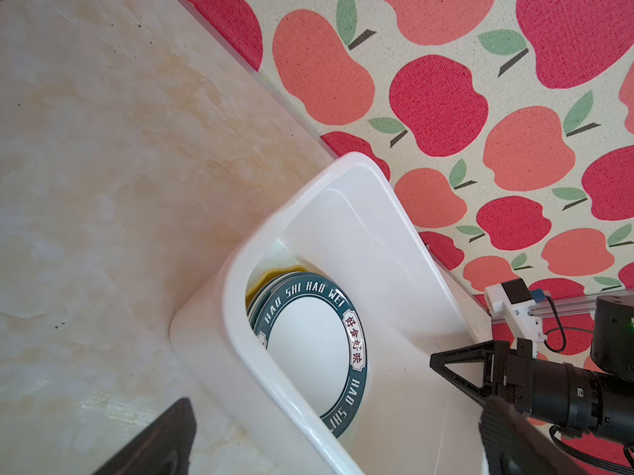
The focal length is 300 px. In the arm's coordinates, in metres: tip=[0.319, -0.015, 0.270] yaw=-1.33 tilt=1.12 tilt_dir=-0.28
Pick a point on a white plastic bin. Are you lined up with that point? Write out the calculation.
White plastic bin: pixel (405, 461)
Going straight down, the gripper lands at: (131, 395)
Error right in the picture ≈ 0.276 m
Error up in the picture ≈ -0.070 m
Picture right, in the arm's axes = (cos(yaw), sin(yaw)) = (cos(-1.33), sin(-1.33)) = (0.238, -0.971)
Picture up, in the arm's axes = (-sin(yaw), cos(yaw)) = (0.971, 0.238)
Move = error right × picture right + error up × picture up = 0.276 × (0.238, -0.971) + (-0.070) × (0.971, 0.238) = (-0.002, -0.285) m
Target = tip + move = (0.319, -0.015) + (-0.002, -0.285) = (0.317, -0.300) m
Length of the move = √((-0.002)² + (-0.285)²) = 0.285 m
Lined up (within 0.02 m)? 0.285 ≥ 0.02, so no
